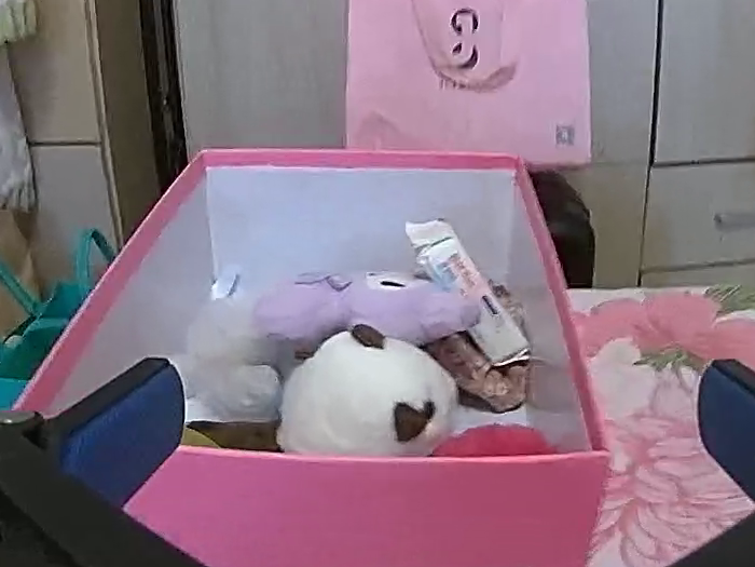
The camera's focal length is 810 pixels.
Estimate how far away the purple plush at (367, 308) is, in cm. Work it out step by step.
Actual size ~ 11.2 cm
Edge pixels: (255, 308), (480, 310)
Apparent size = sqrt((480 - 255)**2 + (310 - 308)**2) = 225 px
Depth = focal length * actual size / apparent size = 810 * 11.2 / 225 = 40.3 cm
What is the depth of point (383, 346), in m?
0.363
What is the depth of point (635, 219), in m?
1.272
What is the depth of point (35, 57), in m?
1.191
